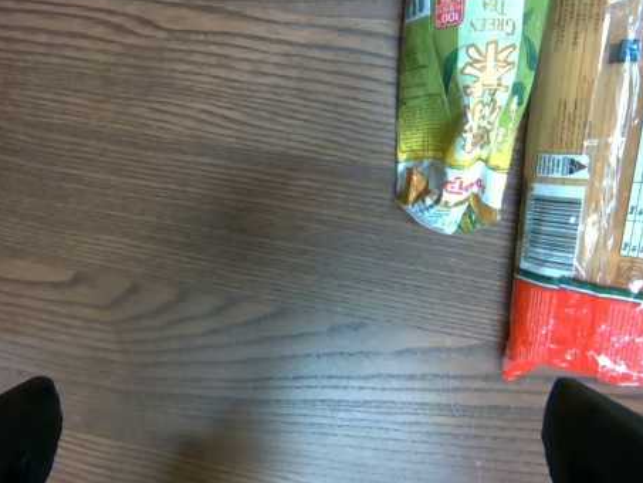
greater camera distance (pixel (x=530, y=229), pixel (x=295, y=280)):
Pixel (x=295, y=280).
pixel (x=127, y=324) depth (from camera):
0.292 m.
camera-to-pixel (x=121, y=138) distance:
0.263 m.
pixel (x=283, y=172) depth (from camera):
0.260 m.
